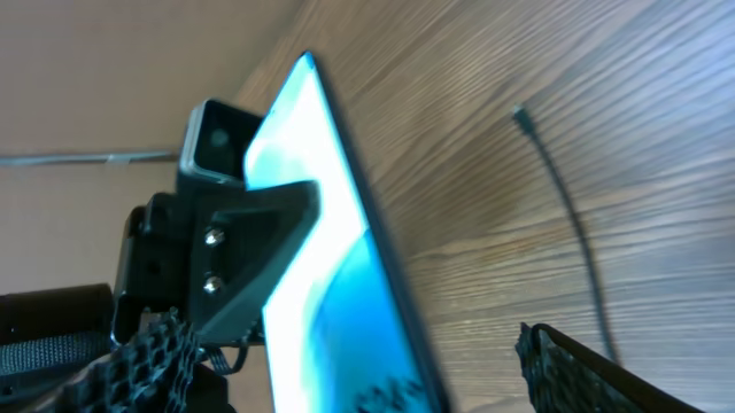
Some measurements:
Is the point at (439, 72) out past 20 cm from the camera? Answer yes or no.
Yes
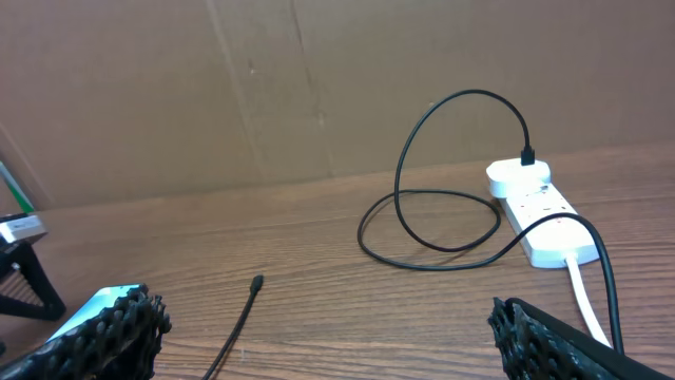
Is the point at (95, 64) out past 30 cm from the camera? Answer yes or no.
Yes
